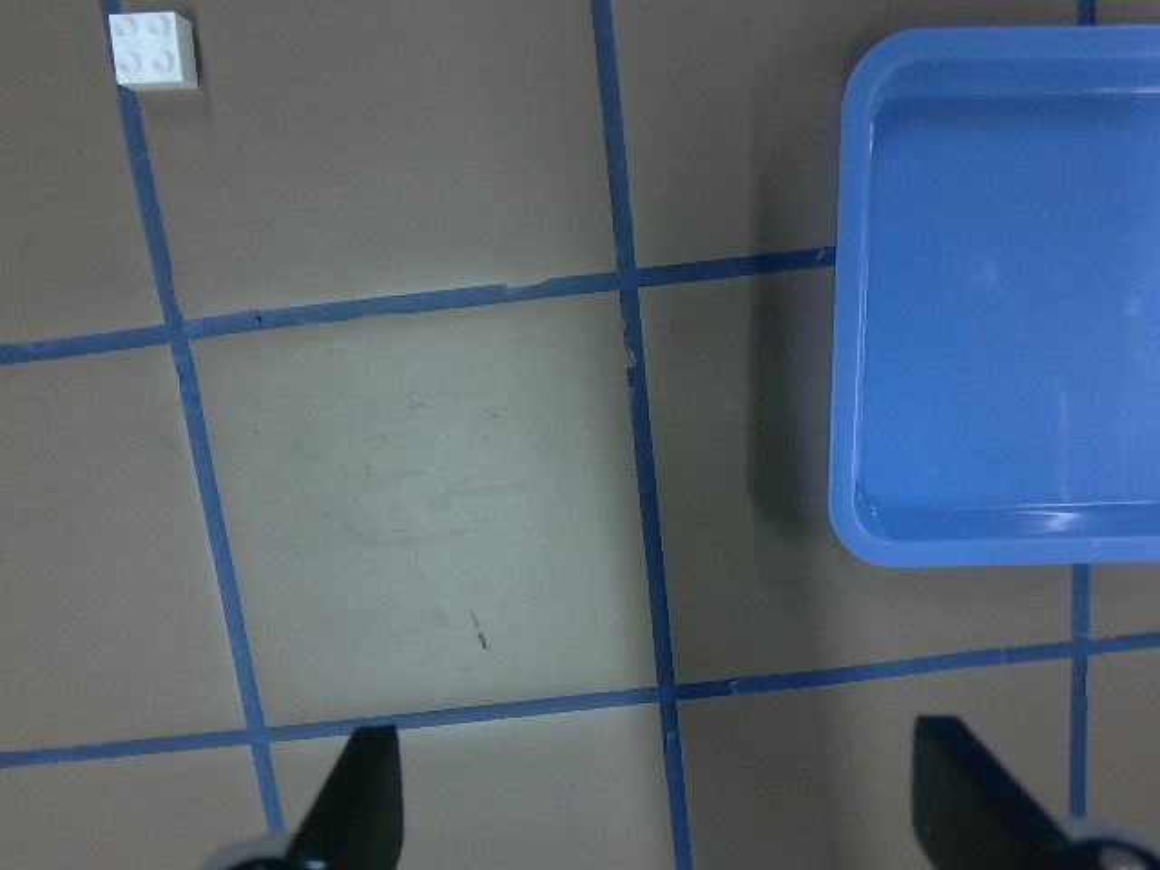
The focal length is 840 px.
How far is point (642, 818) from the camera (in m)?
0.506
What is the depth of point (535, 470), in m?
0.463
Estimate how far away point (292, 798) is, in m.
0.502
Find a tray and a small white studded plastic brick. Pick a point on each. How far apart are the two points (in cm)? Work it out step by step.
Tray: pixel (997, 417), depth ≈ 45.7 cm
Small white studded plastic brick: pixel (151, 40), depth ≈ 40.2 cm
Offset across the image ≈ 46.8 cm
Depth offset = 45.7 - 40.2 = 5.5 cm
Total distance = √(offset across the image² + depth offset²) = √(46.8² + 5.5²) = 47.1 cm
